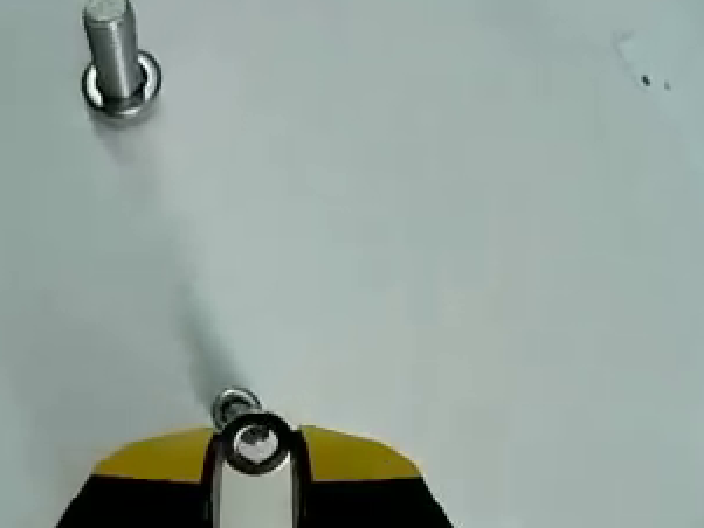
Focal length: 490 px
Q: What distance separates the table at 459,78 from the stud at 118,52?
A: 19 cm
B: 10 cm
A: A
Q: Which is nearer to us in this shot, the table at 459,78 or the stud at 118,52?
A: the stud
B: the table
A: A
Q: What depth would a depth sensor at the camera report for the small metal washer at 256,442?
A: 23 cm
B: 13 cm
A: B
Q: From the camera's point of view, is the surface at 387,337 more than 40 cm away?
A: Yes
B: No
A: B
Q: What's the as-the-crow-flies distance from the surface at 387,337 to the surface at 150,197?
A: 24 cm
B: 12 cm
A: B
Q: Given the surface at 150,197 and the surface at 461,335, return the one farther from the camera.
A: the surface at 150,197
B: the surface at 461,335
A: B
